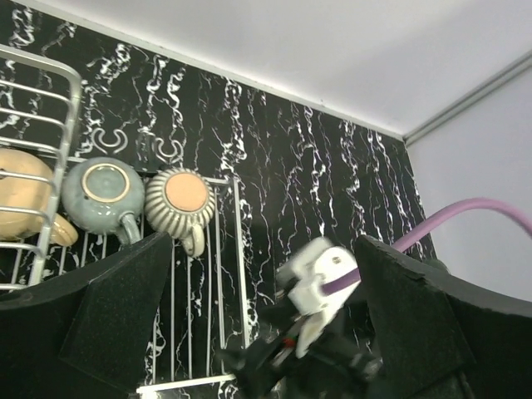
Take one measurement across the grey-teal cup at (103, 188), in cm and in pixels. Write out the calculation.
Actual size ≈ 9.6 cm
Edges: (99, 233), (106, 157)
Apparent size = √((106 − 99)² + (233 − 157)²) = 76 px
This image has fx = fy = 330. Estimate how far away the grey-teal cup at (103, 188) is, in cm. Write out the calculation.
Distance = focal length × actual size / apparent size = 330 × 9.6 / 76 = 41.7 cm
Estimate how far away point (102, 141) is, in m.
0.545
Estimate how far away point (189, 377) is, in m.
0.467
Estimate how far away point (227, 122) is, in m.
0.697
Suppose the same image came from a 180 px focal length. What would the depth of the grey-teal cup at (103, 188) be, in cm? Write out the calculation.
Distance = focal length × actual size / apparent size = 180 × 9.6 / 76 = 22.7 cm
